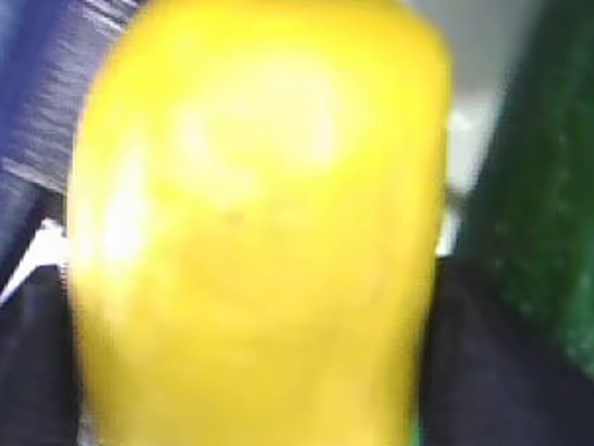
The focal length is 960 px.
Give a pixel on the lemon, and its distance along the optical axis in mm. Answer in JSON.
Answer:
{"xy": [256, 248], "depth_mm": 105}

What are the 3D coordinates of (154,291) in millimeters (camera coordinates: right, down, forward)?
(-16, 8, 107)

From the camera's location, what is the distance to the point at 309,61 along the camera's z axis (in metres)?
0.100

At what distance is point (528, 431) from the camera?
0.279ft

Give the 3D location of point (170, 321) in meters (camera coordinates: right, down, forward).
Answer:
(-0.014, 0.011, 0.108)

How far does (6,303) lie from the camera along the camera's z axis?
0.107m

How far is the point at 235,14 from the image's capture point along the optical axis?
4.00 inches

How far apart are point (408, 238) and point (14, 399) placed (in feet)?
0.145

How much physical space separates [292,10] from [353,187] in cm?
2.0

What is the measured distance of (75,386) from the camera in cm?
12.1

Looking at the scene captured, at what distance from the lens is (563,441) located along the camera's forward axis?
0.082 meters

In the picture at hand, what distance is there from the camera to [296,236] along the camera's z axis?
0.104 m

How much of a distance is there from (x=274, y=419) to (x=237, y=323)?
13mm

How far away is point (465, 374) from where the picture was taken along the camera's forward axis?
102mm
